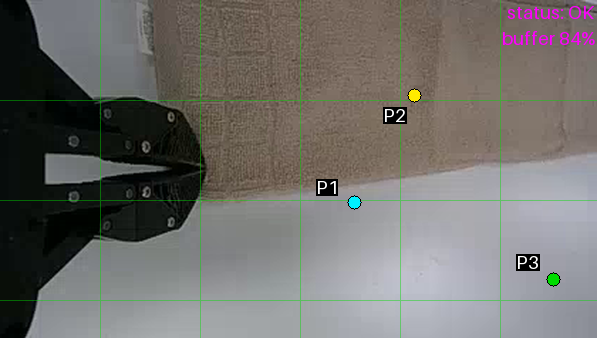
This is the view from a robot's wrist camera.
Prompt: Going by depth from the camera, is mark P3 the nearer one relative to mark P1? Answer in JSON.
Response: {"value": false}

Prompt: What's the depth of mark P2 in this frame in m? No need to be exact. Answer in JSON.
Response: {"value_m": 0.27}

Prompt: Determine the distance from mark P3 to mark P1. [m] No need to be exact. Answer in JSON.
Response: {"value_m": 0.32}

